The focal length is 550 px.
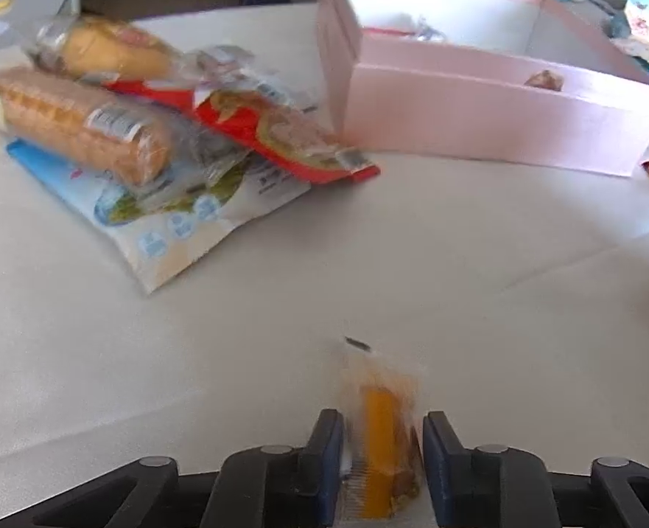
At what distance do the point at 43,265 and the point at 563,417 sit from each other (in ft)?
0.711

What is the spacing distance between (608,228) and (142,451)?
26.0 centimetres

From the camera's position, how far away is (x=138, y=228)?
0.213 m

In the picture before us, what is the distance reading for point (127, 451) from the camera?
16.0 centimetres

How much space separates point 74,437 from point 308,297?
10.4cm

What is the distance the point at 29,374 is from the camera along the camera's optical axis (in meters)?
0.174

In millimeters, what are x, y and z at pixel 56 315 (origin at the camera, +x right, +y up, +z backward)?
(-104, -19, -195)

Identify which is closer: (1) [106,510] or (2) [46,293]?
(1) [106,510]

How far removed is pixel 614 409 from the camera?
0.191 m

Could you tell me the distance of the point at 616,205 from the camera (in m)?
0.301

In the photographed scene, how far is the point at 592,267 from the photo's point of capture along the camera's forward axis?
0.254 metres

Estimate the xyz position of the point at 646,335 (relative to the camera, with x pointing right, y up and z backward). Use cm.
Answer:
(14.8, -3.2, -22.3)

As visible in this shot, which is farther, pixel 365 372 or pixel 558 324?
pixel 558 324

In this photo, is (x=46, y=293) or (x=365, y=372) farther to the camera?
(x=46, y=293)

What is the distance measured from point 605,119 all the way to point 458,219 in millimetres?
131

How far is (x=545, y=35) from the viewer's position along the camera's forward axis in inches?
16.95

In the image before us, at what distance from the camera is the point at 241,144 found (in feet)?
0.727

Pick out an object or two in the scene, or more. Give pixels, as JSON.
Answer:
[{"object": "small clear sachet", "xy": [379, 439]}]
